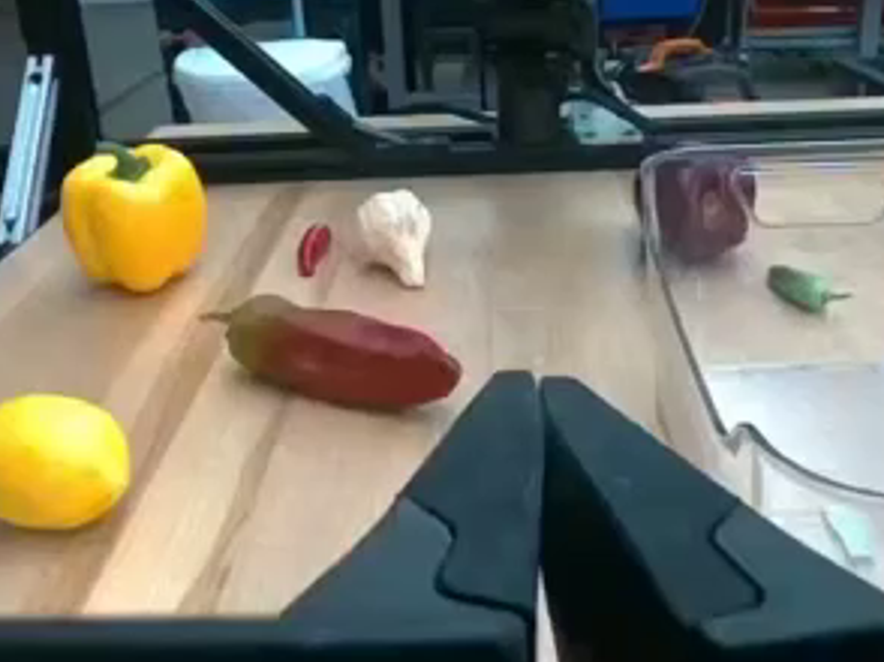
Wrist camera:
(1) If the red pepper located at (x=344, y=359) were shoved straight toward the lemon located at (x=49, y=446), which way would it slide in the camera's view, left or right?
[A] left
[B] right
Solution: A
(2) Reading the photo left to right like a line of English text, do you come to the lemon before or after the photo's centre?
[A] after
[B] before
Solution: B
